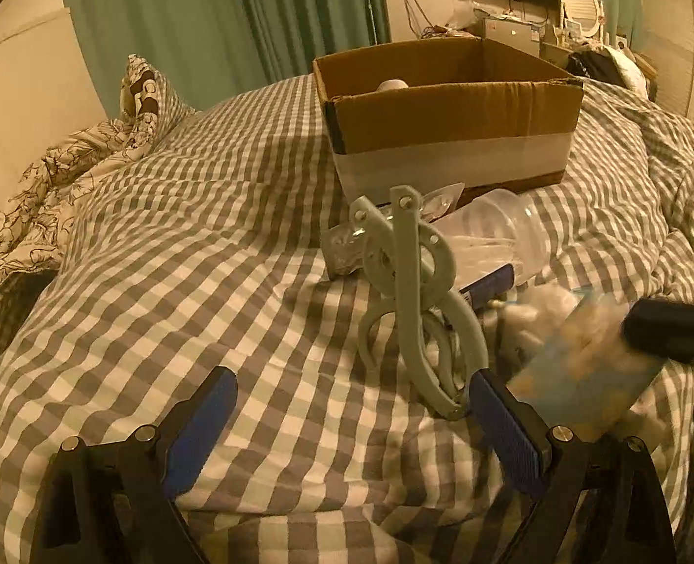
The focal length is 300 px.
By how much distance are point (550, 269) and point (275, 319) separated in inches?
7.51

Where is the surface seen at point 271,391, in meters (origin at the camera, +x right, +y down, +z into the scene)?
(-0.035, 0.050, 0.130)

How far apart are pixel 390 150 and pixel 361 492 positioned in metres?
0.20

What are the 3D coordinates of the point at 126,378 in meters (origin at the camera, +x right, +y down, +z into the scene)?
(-0.091, 0.039, 0.095)

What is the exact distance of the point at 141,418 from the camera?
8.8 cm

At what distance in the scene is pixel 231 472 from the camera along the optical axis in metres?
0.09

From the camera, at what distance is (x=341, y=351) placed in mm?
176

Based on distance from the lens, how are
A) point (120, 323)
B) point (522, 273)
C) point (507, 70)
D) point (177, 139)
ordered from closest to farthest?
1. point (120, 323)
2. point (522, 273)
3. point (507, 70)
4. point (177, 139)

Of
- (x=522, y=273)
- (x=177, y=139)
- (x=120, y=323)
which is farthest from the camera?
(x=177, y=139)

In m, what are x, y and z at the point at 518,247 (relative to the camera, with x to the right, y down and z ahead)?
(0.108, -0.022, 0.168)

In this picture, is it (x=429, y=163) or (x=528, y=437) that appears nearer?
(x=528, y=437)

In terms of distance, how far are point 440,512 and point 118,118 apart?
76.0cm

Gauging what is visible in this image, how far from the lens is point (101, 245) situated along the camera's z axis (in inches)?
7.35

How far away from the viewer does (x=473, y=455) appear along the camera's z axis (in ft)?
0.38

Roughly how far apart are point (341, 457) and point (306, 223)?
19.2 cm

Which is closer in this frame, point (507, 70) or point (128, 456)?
point (128, 456)

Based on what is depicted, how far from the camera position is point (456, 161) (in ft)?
0.65

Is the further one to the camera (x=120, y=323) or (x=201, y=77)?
(x=201, y=77)

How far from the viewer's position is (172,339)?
0.392 feet

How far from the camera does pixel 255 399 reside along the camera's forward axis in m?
0.12

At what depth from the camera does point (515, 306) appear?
0.472 feet

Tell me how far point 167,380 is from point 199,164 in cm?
32.8

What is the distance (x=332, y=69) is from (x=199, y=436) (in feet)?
1.17
